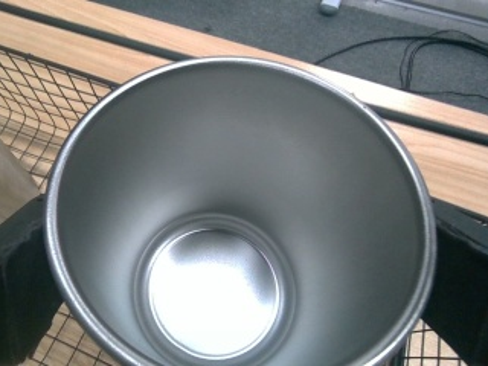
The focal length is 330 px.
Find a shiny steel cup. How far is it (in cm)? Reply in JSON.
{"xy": [241, 243], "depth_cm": 12.1}
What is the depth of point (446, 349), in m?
0.181
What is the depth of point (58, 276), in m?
0.059
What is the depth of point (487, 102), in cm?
113.7
